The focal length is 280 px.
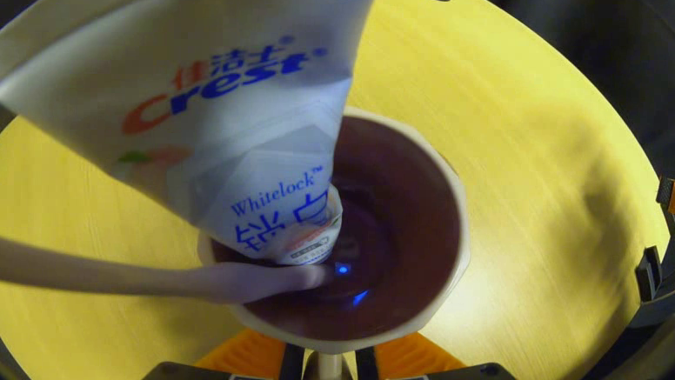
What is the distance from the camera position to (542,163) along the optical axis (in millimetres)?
230

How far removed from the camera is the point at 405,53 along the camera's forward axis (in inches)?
10.62

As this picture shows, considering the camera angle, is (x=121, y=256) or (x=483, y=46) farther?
(x=483, y=46)

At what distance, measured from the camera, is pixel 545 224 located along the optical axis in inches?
8.11

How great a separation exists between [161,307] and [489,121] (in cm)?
34.4

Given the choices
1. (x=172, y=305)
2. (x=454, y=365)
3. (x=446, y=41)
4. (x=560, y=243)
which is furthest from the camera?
(x=446, y=41)

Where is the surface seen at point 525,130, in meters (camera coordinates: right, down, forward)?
(0.202, -0.071, 0.244)

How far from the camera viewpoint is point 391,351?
0.288ft

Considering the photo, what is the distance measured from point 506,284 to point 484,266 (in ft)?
0.10

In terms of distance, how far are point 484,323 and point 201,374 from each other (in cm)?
19.8

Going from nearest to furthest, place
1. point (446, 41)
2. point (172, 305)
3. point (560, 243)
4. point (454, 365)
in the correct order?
1. point (454, 365)
2. point (172, 305)
3. point (560, 243)
4. point (446, 41)

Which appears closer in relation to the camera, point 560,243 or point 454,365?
point 454,365

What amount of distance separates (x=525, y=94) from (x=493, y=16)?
229 mm

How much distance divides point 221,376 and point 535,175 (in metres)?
0.29

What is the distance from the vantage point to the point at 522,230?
203 millimetres

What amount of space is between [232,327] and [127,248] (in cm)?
11.0

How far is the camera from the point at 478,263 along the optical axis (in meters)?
0.19

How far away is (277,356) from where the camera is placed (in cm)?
8.5

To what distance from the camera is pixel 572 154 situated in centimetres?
24.0

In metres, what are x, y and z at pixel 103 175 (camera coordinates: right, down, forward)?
(-0.218, -0.015, 0.191)

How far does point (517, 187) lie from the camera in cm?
21.8

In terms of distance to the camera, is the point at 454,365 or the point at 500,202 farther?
the point at 500,202

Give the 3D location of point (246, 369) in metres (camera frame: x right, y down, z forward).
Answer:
(-0.031, 0.070, 0.074)
